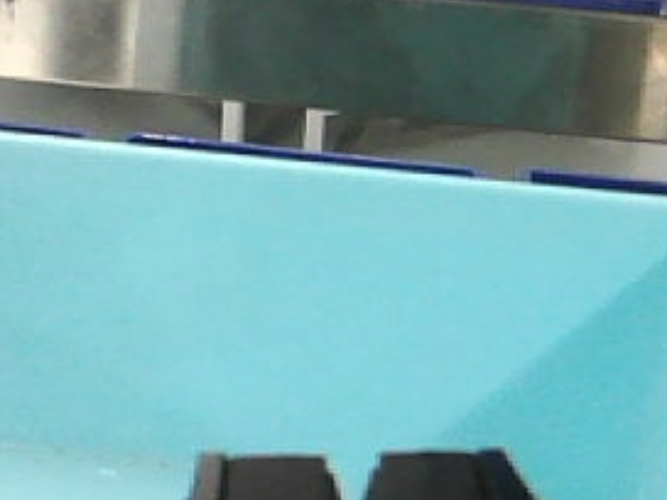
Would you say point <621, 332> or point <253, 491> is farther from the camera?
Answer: Point <621, 332>
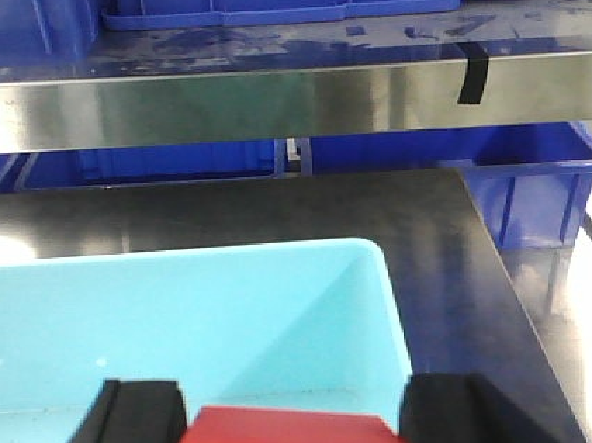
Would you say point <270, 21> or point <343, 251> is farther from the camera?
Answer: Point <270, 21>
